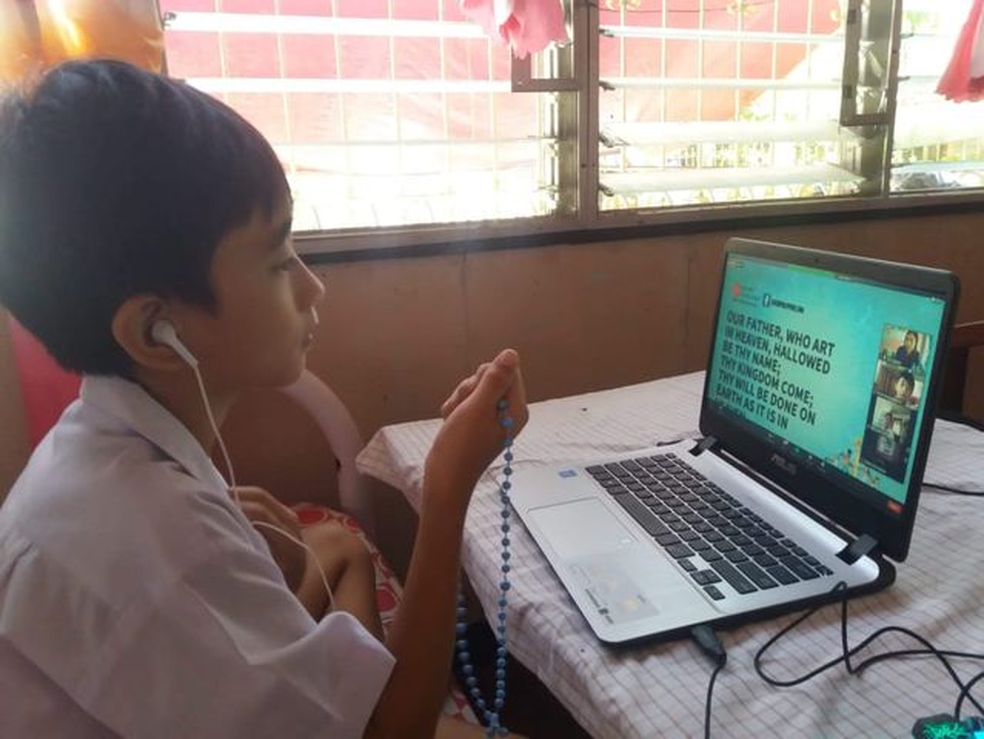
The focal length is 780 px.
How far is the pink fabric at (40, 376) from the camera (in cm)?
123.9
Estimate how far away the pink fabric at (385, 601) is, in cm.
124.9
